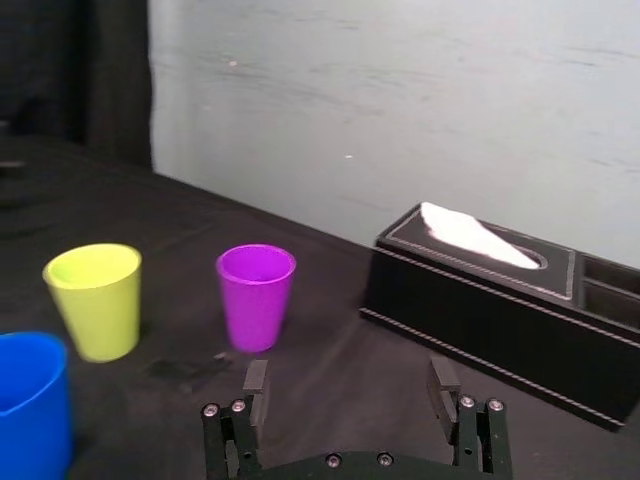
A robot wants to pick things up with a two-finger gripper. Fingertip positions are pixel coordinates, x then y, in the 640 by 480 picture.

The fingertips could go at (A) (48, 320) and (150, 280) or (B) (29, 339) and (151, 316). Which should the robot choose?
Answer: A

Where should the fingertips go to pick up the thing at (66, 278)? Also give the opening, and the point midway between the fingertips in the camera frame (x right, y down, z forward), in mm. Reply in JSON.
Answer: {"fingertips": [[38, 308], [156, 285]], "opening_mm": 85, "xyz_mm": [-180, 40, 317]}

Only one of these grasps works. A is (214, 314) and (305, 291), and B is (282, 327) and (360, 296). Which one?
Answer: A

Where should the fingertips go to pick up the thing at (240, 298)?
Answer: [[206, 290], [302, 292]]

